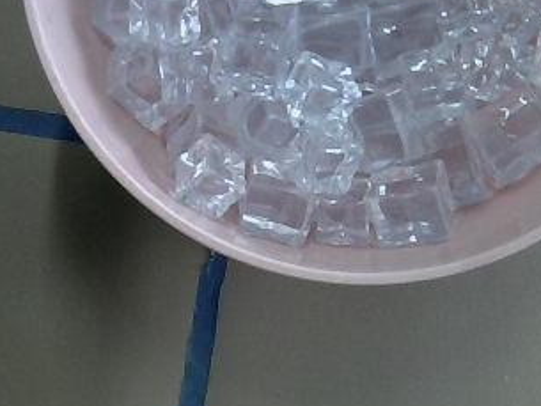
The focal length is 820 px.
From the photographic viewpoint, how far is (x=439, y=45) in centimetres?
28.9

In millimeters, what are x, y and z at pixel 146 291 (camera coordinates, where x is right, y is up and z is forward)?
(-51, -37, 336)

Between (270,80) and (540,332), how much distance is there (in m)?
0.160

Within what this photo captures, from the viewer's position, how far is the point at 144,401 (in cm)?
33.1

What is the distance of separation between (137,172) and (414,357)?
0.150 m

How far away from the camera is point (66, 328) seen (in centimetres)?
33.2

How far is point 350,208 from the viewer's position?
28.7 centimetres

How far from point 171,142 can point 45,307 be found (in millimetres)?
99

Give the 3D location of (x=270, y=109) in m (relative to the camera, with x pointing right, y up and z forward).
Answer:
(0.000, 0.032, 0.284)

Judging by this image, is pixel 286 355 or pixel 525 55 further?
pixel 286 355

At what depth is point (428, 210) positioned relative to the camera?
28.7cm

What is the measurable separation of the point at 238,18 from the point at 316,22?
2.6cm

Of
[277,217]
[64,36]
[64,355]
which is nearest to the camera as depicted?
[64,36]

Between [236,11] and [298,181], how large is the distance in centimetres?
6.1

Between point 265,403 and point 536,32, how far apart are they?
0.173 m

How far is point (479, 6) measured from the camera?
0.291 metres

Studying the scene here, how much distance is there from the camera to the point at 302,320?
33.9cm

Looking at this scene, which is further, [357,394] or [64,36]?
[357,394]

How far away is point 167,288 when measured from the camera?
337mm

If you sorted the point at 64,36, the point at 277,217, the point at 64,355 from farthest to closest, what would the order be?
the point at 64,355 → the point at 277,217 → the point at 64,36

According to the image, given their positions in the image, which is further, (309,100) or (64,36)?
(309,100)

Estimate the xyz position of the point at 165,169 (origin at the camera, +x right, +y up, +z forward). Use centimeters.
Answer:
(-3.6, 1.1, 28.0)

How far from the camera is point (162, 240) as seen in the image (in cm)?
33.9
